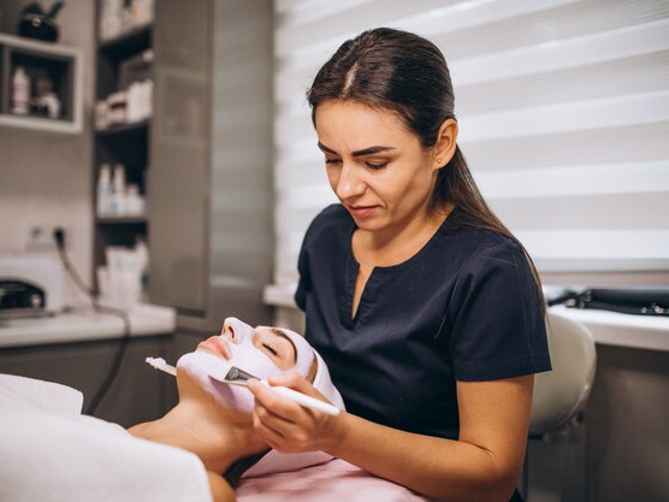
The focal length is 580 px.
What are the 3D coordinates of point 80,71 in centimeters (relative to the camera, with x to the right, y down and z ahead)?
(-108, -76, 244)

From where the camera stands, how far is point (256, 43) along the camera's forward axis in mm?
2242

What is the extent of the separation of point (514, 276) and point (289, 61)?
5.24 ft

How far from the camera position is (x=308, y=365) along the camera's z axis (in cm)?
94

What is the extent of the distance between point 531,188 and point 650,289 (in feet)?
1.24

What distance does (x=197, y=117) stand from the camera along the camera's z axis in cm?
218

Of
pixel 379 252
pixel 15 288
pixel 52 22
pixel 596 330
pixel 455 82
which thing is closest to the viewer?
pixel 379 252

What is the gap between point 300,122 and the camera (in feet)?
7.17

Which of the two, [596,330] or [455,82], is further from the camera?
[455,82]

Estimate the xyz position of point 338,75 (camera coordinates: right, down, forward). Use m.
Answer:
(0.01, -0.29, 0.95)

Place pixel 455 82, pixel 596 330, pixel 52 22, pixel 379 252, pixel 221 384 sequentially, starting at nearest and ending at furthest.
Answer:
pixel 221 384 < pixel 379 252 < pixel 596 330 < pixel 455 82 < pixel 52 22

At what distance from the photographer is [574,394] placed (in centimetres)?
114

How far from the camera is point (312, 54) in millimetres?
2110

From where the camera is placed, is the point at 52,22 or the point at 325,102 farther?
the point at 52,22

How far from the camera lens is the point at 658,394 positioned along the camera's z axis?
1383 mm

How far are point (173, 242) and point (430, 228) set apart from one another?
1.47 meters

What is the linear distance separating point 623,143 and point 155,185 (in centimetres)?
173

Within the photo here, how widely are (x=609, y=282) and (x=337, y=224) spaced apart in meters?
0.69

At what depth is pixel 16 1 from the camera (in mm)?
2507

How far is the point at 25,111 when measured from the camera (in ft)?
7.66

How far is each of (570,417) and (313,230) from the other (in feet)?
2.15

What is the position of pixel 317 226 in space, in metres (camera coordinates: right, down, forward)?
(-0.04, -0.05, 1.29)
